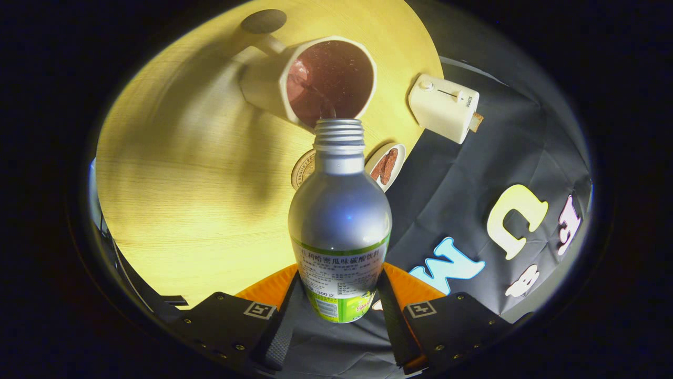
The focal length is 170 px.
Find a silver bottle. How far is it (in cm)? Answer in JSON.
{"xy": [339, 220], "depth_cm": 7.8}
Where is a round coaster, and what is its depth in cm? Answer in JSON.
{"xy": [305, 167], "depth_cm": 25.7}
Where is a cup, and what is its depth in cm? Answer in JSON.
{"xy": [309, 83], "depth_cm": 15.0}
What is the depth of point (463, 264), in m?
0.54
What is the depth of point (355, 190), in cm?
8.3
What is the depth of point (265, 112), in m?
0.16
